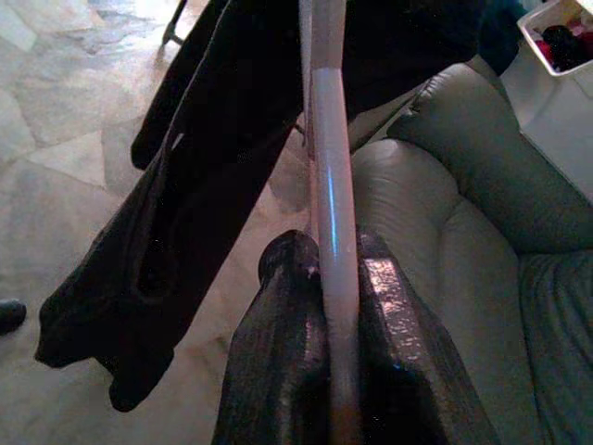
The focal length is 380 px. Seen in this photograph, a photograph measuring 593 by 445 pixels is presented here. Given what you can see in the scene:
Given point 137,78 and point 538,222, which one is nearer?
point 538,222

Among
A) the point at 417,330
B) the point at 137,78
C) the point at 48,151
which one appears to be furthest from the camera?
the point at 137,78

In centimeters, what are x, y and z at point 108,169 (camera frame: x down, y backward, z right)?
(-12.1, -89.3, -44.9)

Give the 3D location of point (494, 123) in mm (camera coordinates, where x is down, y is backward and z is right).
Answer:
(-207, -799, 435)

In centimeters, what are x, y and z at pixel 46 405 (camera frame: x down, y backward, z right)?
(32.5, -64.3, -43.1)

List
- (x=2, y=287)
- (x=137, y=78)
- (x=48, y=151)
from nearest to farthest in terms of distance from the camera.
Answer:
(x=2, y=287) < (x=48, y=151) < (x=137, y=78)

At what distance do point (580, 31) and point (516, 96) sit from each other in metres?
0.180

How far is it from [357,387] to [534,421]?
0.789 meters

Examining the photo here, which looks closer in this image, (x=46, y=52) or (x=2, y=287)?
(x=2, y=287)

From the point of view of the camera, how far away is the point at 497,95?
851 mm

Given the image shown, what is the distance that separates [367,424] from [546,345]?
83.1 centimetres

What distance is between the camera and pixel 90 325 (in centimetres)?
27.6

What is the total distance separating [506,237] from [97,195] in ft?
3.196

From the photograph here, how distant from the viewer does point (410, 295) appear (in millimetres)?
65

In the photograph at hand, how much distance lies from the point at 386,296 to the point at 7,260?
2.842 feet

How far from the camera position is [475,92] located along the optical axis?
0.797 metres

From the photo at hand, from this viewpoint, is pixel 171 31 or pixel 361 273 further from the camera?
pixel 171 31

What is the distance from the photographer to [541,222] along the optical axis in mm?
854

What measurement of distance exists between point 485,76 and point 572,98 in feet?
0.680

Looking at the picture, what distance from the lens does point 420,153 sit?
0.791 meters

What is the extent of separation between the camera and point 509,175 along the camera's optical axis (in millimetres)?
819

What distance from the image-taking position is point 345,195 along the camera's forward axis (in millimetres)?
73

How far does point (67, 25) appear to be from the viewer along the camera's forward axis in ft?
3.352
